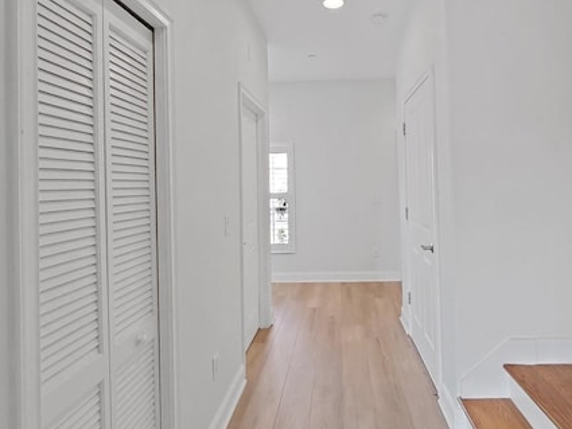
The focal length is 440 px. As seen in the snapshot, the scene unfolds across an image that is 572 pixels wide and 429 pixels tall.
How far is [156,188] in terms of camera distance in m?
1.70

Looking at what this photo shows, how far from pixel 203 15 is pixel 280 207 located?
146 inches

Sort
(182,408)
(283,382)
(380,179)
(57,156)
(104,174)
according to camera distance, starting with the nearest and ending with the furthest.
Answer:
1. (57,156)
2. (104,174)
3. (182,408)
4. (283,382)
5. (380,179)

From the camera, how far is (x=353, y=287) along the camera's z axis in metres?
5.35

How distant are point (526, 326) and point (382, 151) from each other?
143 inches

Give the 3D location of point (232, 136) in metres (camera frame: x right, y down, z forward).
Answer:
(-0.32, -0.48, 2.66)

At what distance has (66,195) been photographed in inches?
46.1

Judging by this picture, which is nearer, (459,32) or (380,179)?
(459,32)

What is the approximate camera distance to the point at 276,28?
353 cm

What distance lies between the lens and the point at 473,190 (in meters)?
2.08

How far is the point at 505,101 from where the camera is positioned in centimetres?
203

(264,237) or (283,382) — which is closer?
(283,382)

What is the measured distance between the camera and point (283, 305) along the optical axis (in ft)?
15.4

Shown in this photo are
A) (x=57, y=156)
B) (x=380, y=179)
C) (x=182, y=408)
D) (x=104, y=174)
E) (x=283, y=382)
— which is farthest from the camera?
(x=380, y=179)

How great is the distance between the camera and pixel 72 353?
1.22 meters

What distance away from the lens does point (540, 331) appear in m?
2.10

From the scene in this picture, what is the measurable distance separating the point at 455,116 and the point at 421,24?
0.91 meters

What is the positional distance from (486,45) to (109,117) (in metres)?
1.76

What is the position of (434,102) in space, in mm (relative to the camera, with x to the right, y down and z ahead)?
(848, -640, 2376)

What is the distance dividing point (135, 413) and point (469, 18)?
2218 millimetres

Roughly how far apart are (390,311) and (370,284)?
44.3 inches

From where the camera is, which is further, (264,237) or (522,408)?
(264,237)

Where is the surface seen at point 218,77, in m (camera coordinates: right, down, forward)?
(-0.36, -0.75, 2.34)
